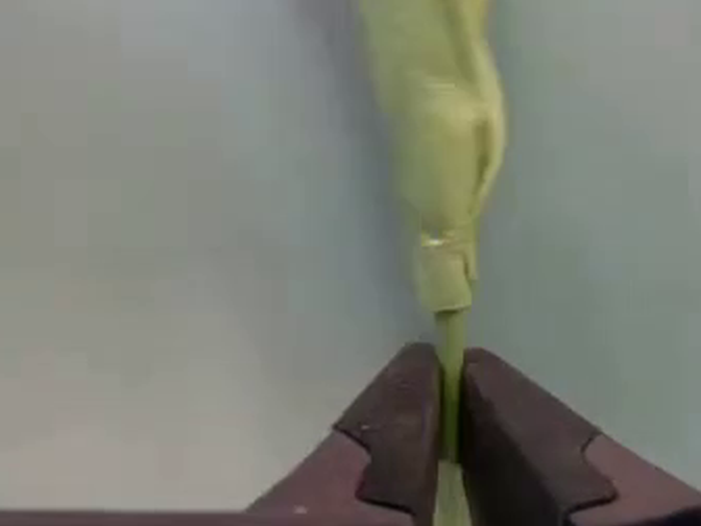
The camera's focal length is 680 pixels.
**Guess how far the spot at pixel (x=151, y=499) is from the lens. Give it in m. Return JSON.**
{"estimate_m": 0.118}

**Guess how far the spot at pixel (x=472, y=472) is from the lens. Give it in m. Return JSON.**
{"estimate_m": 0.090}

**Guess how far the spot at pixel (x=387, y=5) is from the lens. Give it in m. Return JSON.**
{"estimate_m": 0.092}

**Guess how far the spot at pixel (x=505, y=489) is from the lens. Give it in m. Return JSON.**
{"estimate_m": 0.076}

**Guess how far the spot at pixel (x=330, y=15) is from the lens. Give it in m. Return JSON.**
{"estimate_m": 0.094}

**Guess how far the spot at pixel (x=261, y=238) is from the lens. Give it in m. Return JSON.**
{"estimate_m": 0.103}

